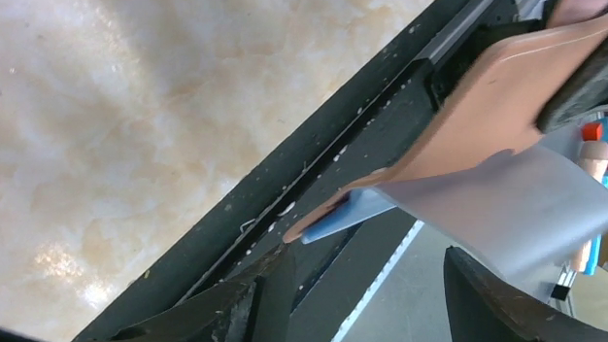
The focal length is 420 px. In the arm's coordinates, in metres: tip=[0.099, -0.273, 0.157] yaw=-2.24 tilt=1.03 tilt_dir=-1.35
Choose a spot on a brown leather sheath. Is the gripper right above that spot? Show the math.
Brown leather sheath: at (481, 125)
Going straight down, the gripper lands at: (186, 211)
Error right in the picture ≈ 0.012 m
Error up in the picture ≈ 0.045 m
Picture right, in the arm's axes = (cos(yaw), sin(yaw)) = (cos(-2.24), sin(-2.24)) = (-0.620, -0.784)
Picture up, in the arm's axes = (-sin(yaw), cos(yaw)) = (0.784, -0.620)
Move = error right × picture right + error up × picture up = 0.012 × (-0.620, -0.784) + 0.045 × (0.784, -0.620) = (0.028, -0.037) m
New position = tip + move = (0.099, -0.273) + (0.028, -0.037) = (0.127, -0.310) m
Distance to move = √(0.028² + (-0.037)²) = 0.046 m
Lined up (within 0.02 m)? 0.046 ≥ 0.02, so no
